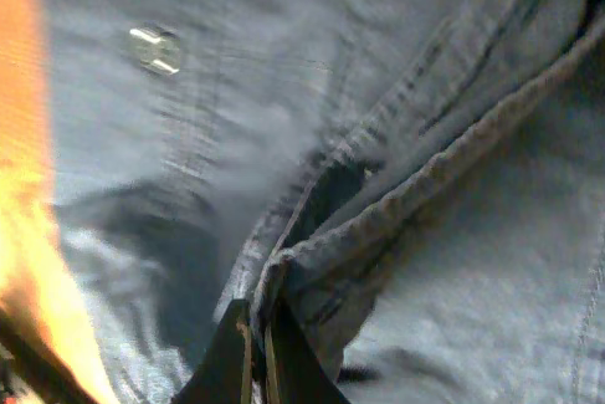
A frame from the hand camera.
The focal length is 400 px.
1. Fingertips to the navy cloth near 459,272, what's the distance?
4 inches
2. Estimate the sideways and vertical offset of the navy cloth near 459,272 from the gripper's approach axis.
right: 3 inches, then down: 1 inch
